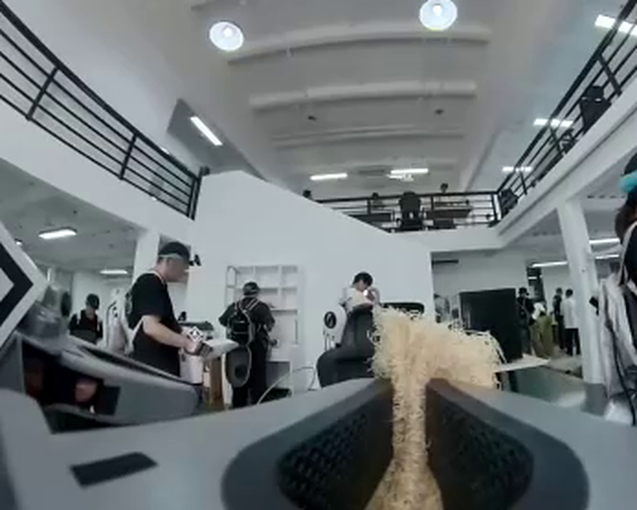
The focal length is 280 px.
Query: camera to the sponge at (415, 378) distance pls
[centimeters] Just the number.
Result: 9.8
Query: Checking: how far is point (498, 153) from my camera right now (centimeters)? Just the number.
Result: 475.8
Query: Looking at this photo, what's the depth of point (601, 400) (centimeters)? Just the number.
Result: 156.8
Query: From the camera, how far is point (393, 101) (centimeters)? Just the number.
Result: 515.8
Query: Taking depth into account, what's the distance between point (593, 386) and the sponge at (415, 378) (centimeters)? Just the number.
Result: 371.1
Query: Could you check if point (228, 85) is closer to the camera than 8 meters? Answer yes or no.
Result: yes
